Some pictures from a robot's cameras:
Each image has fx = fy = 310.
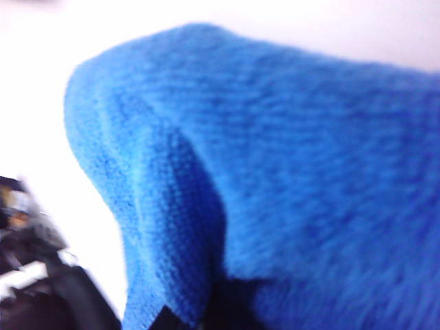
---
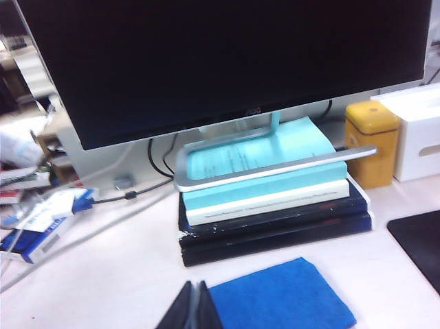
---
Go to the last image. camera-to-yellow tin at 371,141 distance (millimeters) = 511
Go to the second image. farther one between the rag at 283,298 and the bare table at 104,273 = bare table
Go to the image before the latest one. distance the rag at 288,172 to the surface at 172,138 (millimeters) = 29
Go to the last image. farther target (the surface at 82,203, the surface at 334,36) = surface at 82,203
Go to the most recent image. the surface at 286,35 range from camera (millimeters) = 428
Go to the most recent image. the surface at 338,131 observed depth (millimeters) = 707
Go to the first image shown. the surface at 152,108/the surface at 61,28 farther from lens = surface at 61,28
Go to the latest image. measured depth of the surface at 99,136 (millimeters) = 475
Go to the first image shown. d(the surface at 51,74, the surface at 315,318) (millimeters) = 204
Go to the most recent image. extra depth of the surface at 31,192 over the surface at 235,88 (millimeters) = 282
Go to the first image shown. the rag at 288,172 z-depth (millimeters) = 75
